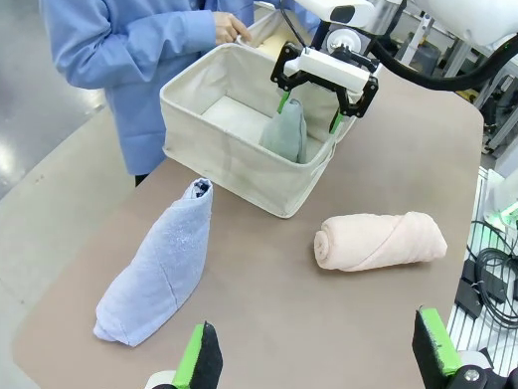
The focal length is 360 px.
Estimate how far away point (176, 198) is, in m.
0.600
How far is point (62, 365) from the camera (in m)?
0.423
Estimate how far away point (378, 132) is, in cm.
79.8
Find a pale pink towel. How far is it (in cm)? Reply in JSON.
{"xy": [353, 242], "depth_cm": 54.1}
